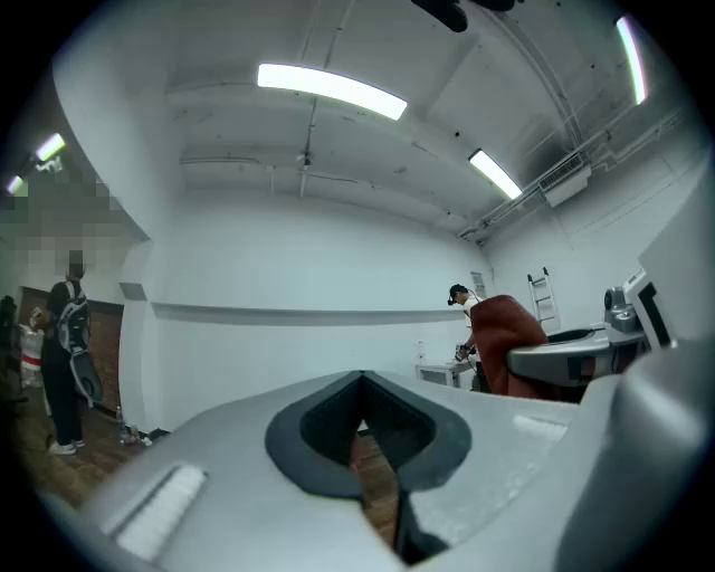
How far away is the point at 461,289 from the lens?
146.4cm

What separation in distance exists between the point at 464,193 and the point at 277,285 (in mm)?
3045

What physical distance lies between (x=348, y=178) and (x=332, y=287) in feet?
4.36

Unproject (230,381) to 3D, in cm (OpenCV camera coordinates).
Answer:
(-121.6, 90.3, 123.7)

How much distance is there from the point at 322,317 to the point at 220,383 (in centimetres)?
123.1

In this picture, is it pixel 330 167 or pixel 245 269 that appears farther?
pixel 330 167

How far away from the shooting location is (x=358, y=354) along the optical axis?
1.77 meters

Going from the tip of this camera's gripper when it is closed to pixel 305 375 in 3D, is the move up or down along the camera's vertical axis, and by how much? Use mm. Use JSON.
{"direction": "down", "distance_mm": 839}

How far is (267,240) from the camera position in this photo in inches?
66.12

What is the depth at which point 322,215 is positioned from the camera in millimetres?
2038

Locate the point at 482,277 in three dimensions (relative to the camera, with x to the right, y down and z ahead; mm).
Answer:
(2437, -173, 2912)

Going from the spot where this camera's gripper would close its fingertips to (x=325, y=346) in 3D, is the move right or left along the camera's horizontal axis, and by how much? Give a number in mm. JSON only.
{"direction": "left", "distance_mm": 360}

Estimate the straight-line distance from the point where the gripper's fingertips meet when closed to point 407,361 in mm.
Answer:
2112

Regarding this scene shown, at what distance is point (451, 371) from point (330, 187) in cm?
258.6

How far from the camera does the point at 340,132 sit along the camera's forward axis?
4.881 ft

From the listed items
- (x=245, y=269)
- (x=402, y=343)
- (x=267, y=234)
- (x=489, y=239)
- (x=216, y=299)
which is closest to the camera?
(x=216, y=299)

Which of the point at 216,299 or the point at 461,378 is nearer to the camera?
the point at 216,299

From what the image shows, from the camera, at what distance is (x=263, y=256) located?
160.8 cm

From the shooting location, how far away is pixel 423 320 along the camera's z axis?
223.0cm

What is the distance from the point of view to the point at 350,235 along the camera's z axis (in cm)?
208.2

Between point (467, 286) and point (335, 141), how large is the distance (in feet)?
9.59

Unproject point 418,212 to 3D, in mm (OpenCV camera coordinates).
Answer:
(951, -1187, 2504)

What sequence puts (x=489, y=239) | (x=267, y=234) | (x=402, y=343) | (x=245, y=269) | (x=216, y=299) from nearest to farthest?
(x=216, y=299), (x=245, y=269), (x=267, y=234), (x=402, y=343), (x=489, y=239)

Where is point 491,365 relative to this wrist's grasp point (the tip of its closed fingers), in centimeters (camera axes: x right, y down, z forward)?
(14.1, 3.7, 4.2)

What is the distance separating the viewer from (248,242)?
1.59 m

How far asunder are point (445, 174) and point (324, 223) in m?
1.87

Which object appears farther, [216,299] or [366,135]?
[366,135]
